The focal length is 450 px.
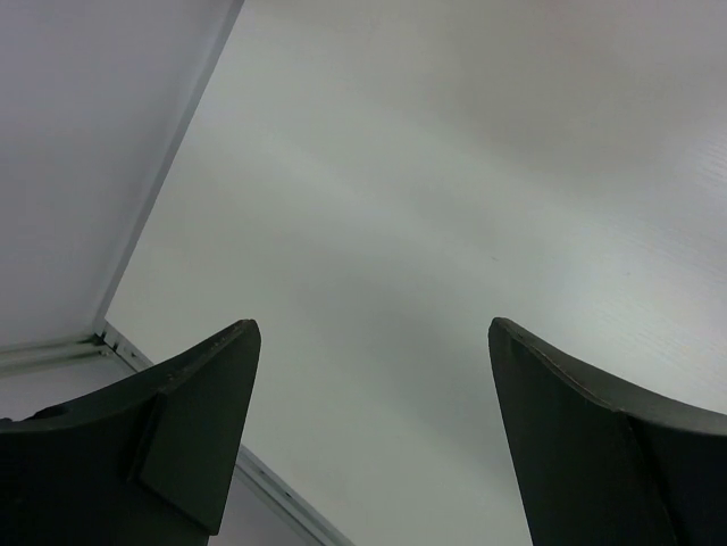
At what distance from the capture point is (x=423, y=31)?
46.7cm

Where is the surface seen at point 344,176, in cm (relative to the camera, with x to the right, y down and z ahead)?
(-2.8, -10.9, 49.9)

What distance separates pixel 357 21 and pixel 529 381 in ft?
1.637

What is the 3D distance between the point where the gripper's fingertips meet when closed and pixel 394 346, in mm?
333

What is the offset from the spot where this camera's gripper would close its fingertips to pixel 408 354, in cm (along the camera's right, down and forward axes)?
(4.0, 6.6, 32.2)

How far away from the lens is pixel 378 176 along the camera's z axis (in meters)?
0.484

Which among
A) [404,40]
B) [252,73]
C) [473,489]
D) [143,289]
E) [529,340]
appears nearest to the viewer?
[529,340]

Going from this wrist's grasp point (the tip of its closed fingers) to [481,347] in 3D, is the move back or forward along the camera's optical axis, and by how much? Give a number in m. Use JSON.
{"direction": "forward", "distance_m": 0.294}

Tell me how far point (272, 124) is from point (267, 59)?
8.1cm

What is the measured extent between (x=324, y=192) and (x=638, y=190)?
31.5 centimetres

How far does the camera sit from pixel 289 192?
526 mm

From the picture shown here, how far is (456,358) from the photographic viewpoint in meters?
0.452

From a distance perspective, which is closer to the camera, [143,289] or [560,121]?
[560,121]

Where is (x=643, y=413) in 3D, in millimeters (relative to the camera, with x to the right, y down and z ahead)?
(44, 22, 71)

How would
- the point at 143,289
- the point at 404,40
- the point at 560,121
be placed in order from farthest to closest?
the point at 143,289, the point at 404,40, the point at 560,121

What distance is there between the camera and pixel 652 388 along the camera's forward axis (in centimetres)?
38.8

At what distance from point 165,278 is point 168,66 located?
269 mm

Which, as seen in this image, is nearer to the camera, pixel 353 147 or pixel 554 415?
pixel 554 415

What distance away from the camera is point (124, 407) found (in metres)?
0.075

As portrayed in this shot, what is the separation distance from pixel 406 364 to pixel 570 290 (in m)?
0.180

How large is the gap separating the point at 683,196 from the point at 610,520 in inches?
15.73

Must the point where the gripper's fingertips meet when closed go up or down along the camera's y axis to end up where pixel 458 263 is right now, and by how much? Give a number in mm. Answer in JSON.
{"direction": "up", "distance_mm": 30}

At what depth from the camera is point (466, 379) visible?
44.9 centimetres

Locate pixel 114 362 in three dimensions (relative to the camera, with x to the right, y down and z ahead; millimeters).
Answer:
(-387, 134, 666)

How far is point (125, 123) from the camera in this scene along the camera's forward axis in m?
0.541

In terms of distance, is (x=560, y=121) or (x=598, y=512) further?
(x=560, y=121)

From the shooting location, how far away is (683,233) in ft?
1.245
